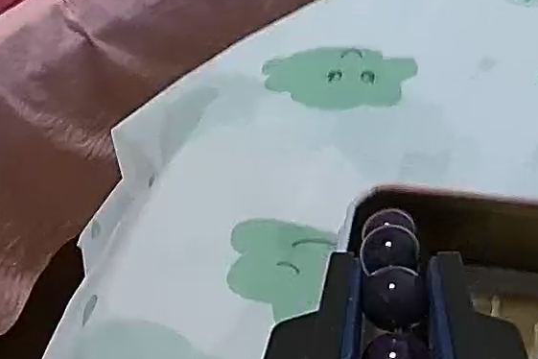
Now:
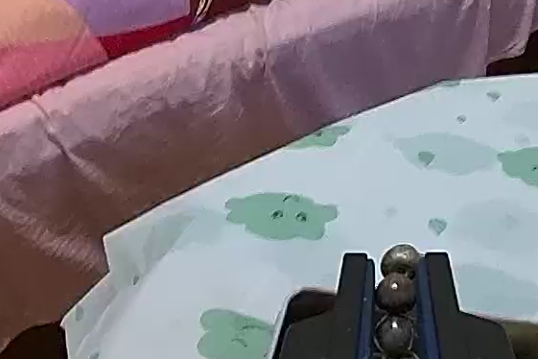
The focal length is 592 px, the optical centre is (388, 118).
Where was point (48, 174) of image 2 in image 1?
[71, 66]
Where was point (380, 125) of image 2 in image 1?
out of view
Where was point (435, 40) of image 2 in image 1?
out of view
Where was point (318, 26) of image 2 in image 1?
out of view
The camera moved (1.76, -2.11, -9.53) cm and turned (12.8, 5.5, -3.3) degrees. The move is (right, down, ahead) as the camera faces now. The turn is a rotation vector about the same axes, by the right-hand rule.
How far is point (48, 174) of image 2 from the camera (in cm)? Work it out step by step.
Match in image 1: (71, 66)
Lens distortion: too large to triangulate
Estimated depth: about 66.1 cm
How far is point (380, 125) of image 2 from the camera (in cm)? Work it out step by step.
Match in image 1: out of view, so can't triangulate
Estimated depth: about 43.4 cm
